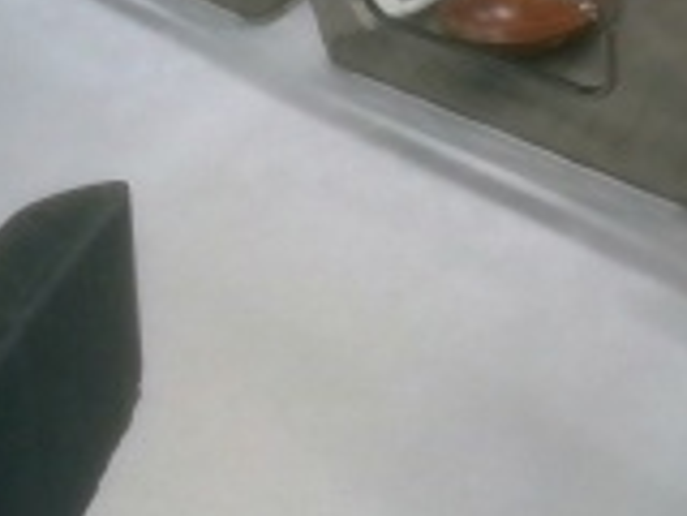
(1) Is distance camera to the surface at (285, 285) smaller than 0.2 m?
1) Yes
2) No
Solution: 2)
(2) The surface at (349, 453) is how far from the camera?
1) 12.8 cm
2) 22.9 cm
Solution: 2)
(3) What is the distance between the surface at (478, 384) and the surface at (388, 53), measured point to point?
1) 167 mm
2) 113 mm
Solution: 2)
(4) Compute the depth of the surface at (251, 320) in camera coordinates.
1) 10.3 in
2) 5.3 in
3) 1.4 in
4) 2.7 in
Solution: 1)
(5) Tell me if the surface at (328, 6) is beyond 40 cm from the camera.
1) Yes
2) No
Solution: 2)
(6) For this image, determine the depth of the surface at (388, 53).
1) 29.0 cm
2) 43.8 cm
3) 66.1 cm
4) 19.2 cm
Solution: 1)
